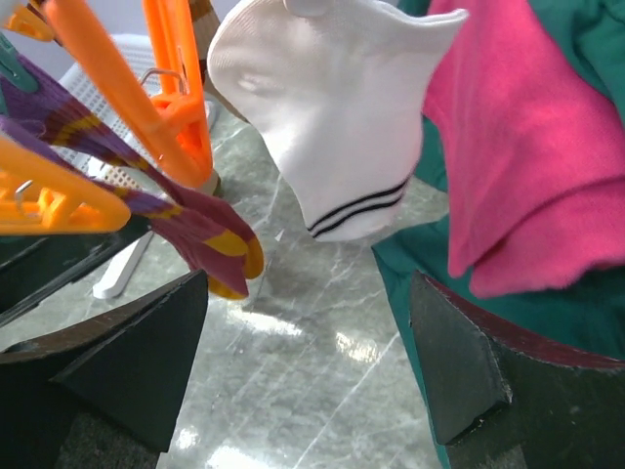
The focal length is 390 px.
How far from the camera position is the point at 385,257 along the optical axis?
0.469m

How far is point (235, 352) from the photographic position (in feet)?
1.605

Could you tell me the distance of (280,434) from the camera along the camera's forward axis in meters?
0.431

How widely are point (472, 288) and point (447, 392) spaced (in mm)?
224

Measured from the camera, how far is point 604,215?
152 millimetres

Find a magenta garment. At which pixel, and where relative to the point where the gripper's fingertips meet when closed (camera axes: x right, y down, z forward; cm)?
[527,147], offset (10.5, -5.9, 3.3)

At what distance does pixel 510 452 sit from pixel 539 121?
152mm

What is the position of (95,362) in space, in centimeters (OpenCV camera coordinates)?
(-4.5, 2.6, 7.6)

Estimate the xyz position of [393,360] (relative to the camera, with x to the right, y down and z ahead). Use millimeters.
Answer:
(83, 144, 432)

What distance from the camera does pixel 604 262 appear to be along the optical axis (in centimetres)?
15.4

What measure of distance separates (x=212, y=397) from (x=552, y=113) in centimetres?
46.2

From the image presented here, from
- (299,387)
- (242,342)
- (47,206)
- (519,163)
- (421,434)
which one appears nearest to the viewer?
(47,206)

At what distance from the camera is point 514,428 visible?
0.221 feet

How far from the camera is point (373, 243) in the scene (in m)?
0.500

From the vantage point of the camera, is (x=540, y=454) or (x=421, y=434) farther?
(x=421, y=434)

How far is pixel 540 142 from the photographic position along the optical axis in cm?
17.4

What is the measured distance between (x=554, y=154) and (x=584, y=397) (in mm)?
148

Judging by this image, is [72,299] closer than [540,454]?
No
